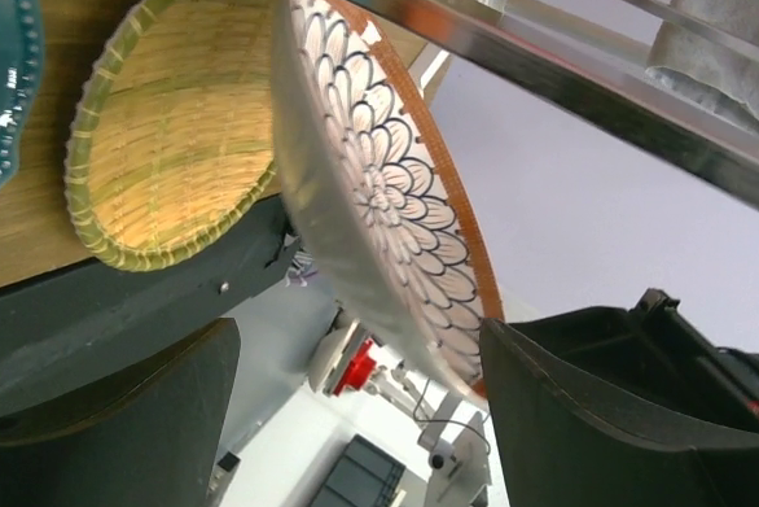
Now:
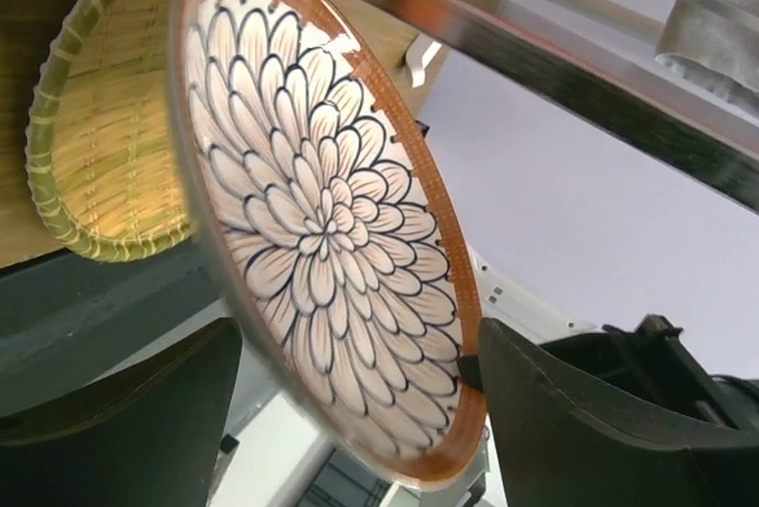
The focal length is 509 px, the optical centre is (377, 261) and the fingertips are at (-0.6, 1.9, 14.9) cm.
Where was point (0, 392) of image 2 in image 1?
[22, 399]
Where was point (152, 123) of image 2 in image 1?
[174, 139]
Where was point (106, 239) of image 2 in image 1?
[130, 249]
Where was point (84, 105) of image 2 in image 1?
[118, 121]
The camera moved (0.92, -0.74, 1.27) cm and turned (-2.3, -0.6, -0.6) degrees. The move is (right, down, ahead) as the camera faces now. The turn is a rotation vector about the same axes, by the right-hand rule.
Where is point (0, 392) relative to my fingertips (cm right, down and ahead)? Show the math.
Same point in image 1: (22, 399)
Lens distortion: small
Corrected for the turn = (22, 399) rotated by (2.3, 0.6, 0.6) degrees = (32, 373)
Disparity in x = 32 - 0 = 32 px
Pixels from centre = 32 - 377 = -345 px
Depth = (focal length * move right - pixels from centre * move ahead) / disparity = (509 * 0.92 - (-345) * 1.27) / 32 = (468.28 - (-438.15)) / 32 = 906.43 / 32 = 28.3 cm
Right of the camera ≈ -21.3 cm
Down from the camera ≈ 7.4 cm
Offset = (right, down, depth) - fingertips = (-21.3, 7.4, 28.3) - (-0.6, 1.9, 14.9) = (-20.7, 5.5, 13.4) cm
Between the fingers? no
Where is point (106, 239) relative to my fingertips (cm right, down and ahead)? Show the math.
Same point in image 1: (130, 249)
Lens distortion: small
Corrected for the turn = (130, 249) rotated by (2.3, 0.6, 0.6) degrees = (136, 226)
Disparity in x = 136 - 106 = 30 px
Pixels from centre = 136 - 377 = -241 px
Depth = (focal length * move right - pixels from centre * move ahead) / disparity = (509 * 0.92 - (-241) * 1.27) / 30 = (468.28 - (-306.07)) / 30 = 774.35 / 30 = 25.8 cm
Right of the camera ≈ -13.9 cm
Down from the camera ≈ -1.2 cm
Offset = (right, down, depth) - fingertips = (-13.9, -1.2, 25.8) - (-0.6, 1.9, 14.9) = (-13.3, -3.1, 10.9) cm
Between the fingers? no
